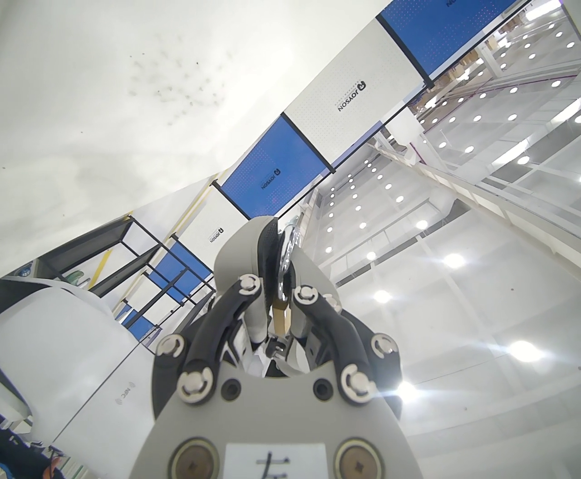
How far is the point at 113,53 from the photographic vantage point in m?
0.112

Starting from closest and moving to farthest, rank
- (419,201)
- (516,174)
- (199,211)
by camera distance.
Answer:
1. (199,211)
2. (516,174)
3. (419,201)

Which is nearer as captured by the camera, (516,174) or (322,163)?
(322,163)

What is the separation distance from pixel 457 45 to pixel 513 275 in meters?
6.298

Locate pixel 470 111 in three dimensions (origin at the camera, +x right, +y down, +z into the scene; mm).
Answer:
(8106, -5580, 8731)

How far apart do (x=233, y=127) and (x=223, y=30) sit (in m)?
0.219

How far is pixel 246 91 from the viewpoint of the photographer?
0.950ft

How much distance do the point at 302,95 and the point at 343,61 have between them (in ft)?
1.911

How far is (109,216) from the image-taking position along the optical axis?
30.3cm

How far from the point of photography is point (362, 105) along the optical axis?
8.509 ft

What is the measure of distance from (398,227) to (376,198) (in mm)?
2024

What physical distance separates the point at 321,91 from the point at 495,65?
34.894ft

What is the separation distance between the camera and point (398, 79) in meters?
2.370

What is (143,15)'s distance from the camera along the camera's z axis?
0.106 m

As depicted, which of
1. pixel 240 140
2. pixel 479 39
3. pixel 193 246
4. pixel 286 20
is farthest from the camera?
pixel 193 246

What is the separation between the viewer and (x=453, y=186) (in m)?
7.709

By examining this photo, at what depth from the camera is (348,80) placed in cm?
250.3

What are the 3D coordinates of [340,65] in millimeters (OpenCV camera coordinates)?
(671, -2053, 2447)

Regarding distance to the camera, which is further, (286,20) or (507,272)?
(507,272)

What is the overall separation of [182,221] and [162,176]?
168.42 inches

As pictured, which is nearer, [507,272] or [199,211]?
[199,211]

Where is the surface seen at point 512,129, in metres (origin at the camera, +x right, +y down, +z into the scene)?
(7.984, -3.852, 6.826)

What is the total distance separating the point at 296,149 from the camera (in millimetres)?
3064
